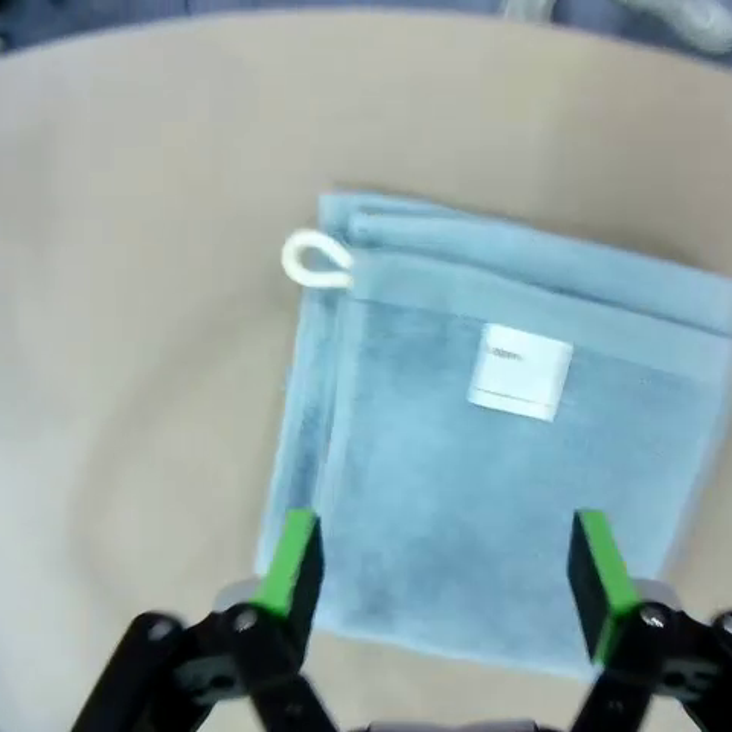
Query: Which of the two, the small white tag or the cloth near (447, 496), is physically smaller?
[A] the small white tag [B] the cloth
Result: A
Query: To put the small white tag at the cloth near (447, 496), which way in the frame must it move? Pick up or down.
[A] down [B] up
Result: A
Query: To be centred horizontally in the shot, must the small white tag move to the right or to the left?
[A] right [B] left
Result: B
